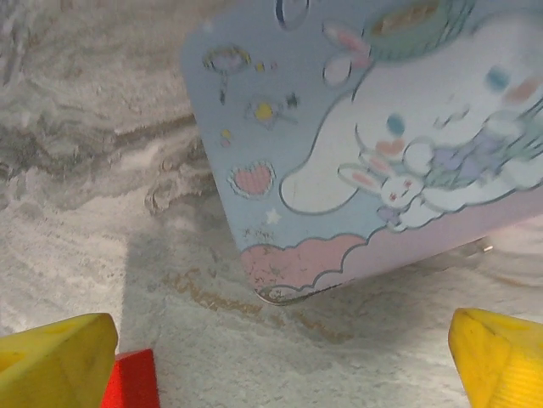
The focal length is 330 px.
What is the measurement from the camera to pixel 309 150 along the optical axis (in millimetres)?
126

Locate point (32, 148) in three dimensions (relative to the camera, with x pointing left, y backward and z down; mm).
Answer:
(210, -284, -48)

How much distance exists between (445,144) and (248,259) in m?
0.081

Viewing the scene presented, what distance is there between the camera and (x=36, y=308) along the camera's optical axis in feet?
0.838

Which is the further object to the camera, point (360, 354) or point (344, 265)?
point (360, 354)

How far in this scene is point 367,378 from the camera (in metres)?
0.176

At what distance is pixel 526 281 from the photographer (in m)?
0.160

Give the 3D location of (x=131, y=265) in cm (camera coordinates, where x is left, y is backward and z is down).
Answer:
(10.2, -23.3, 4.3)

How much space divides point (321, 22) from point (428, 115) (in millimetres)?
56

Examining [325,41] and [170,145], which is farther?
[170,145]

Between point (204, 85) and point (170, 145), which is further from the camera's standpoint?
point (170, 145)

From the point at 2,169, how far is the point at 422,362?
359 mm

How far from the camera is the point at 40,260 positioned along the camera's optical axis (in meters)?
0.262

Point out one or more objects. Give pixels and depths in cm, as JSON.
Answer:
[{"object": "red block", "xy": [131, 382], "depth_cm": 19.6}, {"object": "pastel blue-and-pink tin", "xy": [382, 127], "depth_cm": 11.9}]

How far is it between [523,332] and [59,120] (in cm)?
32.9

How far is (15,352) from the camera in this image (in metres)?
0.070

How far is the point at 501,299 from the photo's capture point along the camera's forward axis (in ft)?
0.533

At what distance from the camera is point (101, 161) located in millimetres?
257
